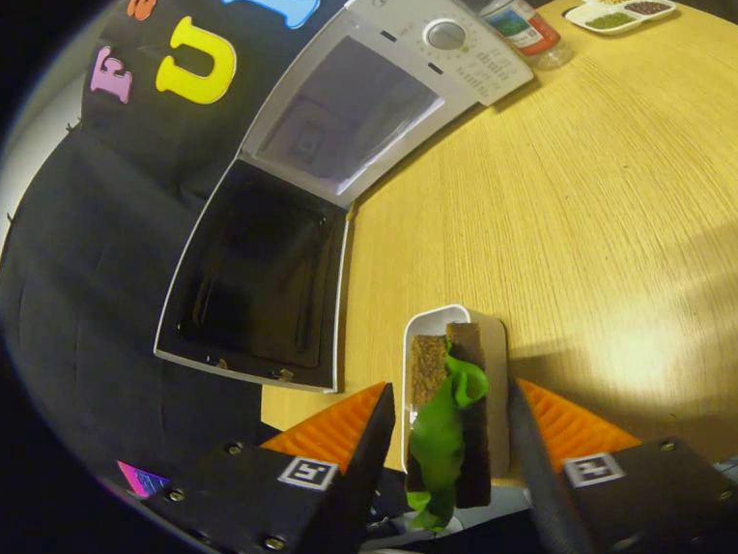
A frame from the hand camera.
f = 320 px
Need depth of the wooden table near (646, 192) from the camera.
14.5cm
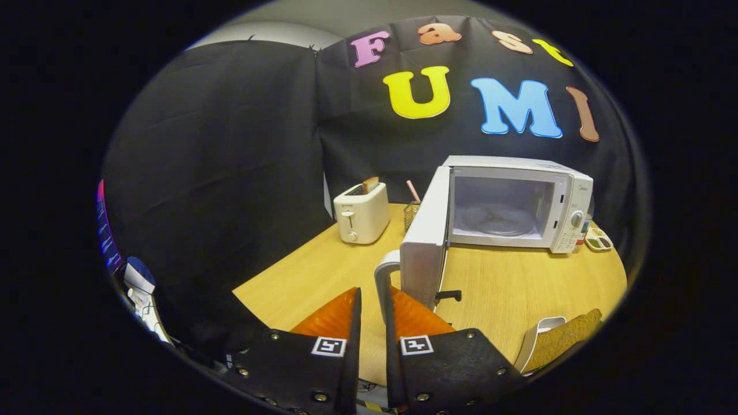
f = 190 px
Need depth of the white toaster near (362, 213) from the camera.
54.2cm
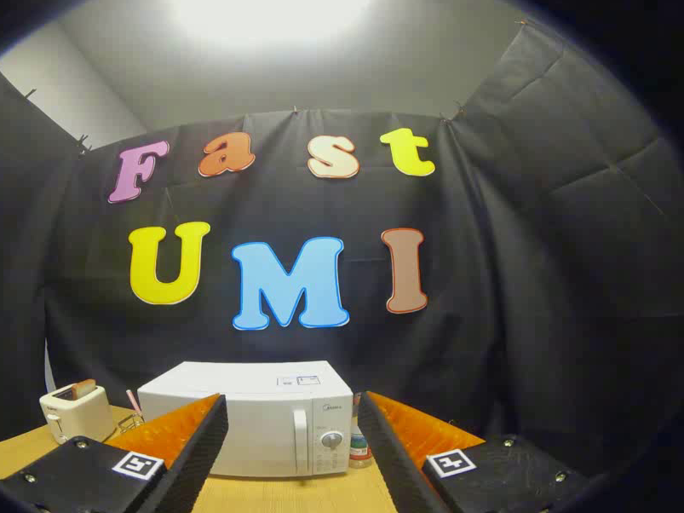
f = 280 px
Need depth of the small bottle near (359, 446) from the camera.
42.6cm
